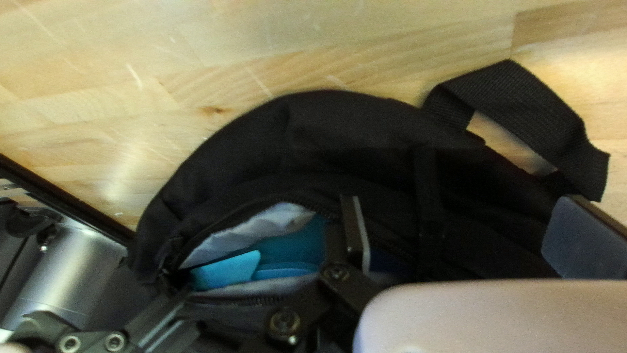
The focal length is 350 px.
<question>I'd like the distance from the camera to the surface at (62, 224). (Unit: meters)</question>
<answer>0.495 meters</answer>
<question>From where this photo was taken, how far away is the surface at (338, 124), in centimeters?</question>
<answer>18.8 centimeters</answer>
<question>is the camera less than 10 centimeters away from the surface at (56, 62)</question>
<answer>no</answer>
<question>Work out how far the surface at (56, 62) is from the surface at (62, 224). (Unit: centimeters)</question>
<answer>35.9 centimeters</answer>
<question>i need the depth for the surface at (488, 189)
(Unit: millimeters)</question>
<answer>193 millimeters</answer>
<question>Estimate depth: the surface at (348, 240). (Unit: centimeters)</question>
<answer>11.6 centimeters</answer>
